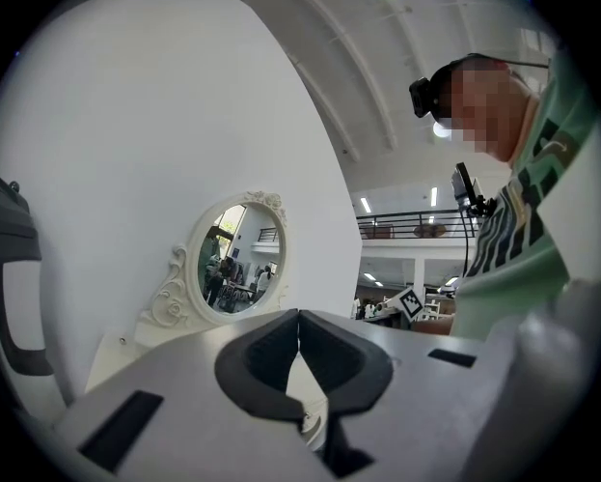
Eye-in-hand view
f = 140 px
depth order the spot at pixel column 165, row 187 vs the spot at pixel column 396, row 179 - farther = spot at pixel column 396, row 179
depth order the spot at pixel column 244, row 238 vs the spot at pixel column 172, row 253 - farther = spot at pixel column 244, row 238
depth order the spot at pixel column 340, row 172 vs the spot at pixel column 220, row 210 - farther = spot at pixel column 340, row 172
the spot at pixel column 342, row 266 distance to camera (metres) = 1.571
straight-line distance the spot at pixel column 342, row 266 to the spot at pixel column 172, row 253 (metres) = 1.495
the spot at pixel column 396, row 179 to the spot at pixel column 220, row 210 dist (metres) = 5.780
